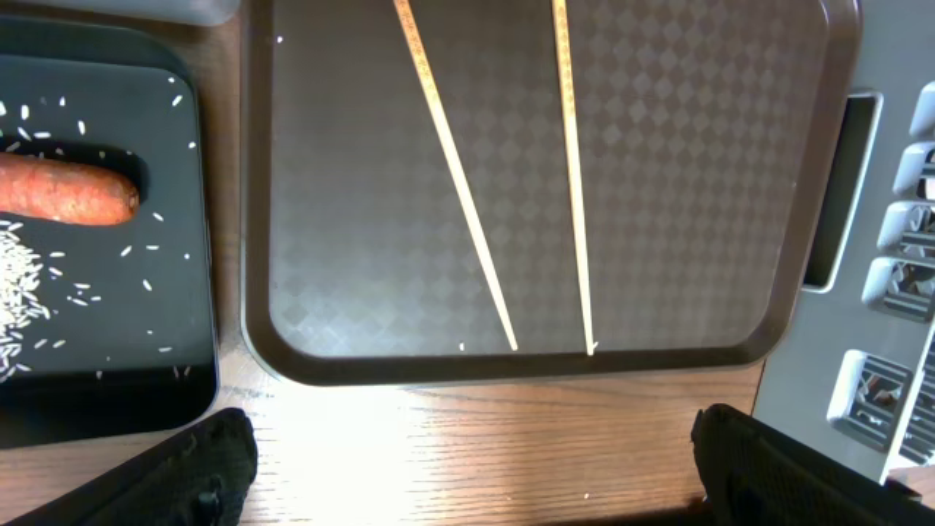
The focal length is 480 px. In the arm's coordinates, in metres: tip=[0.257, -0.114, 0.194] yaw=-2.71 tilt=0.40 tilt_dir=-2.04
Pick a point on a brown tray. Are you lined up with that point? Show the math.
Brown tray: at (712, 79)
Spot straight below the gripper: (362, 251)
Gap right in the image ≈ 0.241 m
Gap up in the image ≈ 0.112 m
Image right, in the arm's axes = (cos(yaw), sin(yaw)) = (cos(-2.71), sin(-2.71)) = (-0.908, -0.418)
Image up, in the arm's axes = (-sin(yaw), cos(yaw)) = (0.418, -0.908)
Move = gap right * image right + gap up * image up = 0.241 * (-0.908, -0.418) + 0.112 * (0.418, -0.908) = (-0.172, -0.202) m
Target = tip + move = (0.257, -0.114) + (-0.172, -0.202) = (0.085, -0.316) m
Distance to move = sqrt((-0.172)^2 + (-0.202)^2) = 0.265 m
Lined up (within 0.02 m)? 0.265 >= 0.02, so no
